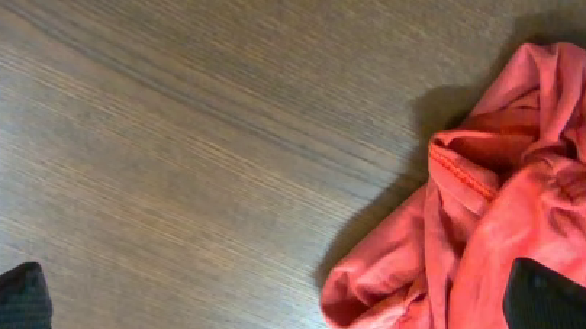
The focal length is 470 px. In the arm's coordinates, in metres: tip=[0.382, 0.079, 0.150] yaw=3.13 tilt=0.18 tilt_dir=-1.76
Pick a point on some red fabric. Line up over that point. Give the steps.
Red fabric: at (585, 183)
Spot straight below the gripper: (269, 100)
Offset right in the image ≈ 0.152 m
Offset up in the image ≈ -0.030 m
Image right, in the arm's axes = (cos(yaw), sin(yaw)) = (cos(3.13), sin(3.13)) = (-1.000, 0.012)
Image up, in the arm's axes = (-sin(yaw), cos(yaw)) = (-0.012, -1.000)
Move = offset right · image right + offset up · image up = 0.152 · (-1.000, 0.012) + (-0.030) · (-0.012, -1.000) = (-0.152, 0.032) m
Goal = tip + move = (0.382, 0.079) + (-0.152, 0.032) = (0.230, 0.111) m
Distance to move = √((-0.152)² + 0.032²) = 0.155 m
Lined up to begin with (within 0.02 m)? 0.155 ≥ 0.02, so no
